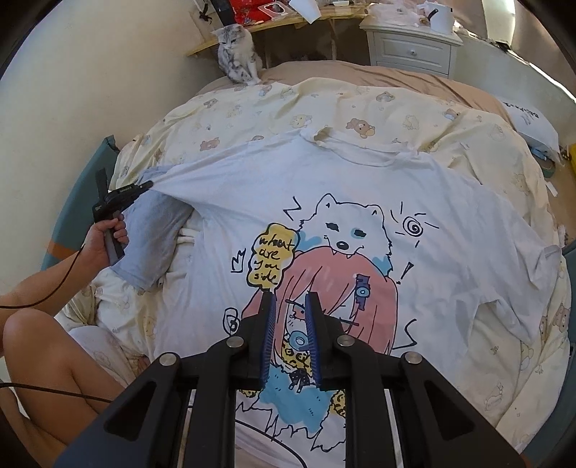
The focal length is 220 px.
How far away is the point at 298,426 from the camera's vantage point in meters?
0.28

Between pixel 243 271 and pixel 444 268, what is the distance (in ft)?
1.17

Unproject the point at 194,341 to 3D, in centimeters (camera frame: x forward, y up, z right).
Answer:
(40.1, -21.5, -19.8)

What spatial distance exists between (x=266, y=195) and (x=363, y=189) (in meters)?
0.20

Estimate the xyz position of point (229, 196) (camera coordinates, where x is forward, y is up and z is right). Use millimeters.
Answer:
(504, 100, -139)

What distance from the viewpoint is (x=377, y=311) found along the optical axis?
31.3 cm

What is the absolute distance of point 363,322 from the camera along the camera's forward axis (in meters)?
0.31

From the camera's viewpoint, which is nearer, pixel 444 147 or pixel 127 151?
pixel 444 147

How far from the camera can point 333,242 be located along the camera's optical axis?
1.233 feet

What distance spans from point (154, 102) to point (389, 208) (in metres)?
1.10

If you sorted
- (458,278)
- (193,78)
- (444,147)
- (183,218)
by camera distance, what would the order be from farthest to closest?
(193,78) > (183,218) > (444,147) > (458,278)

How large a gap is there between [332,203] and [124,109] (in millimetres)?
991

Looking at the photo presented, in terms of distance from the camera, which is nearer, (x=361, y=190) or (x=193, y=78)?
(x=361, y=190)

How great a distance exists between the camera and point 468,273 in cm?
27.5

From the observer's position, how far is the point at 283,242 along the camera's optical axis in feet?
1.32

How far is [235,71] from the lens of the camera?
0.69 meters

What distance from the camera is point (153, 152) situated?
2.227ft
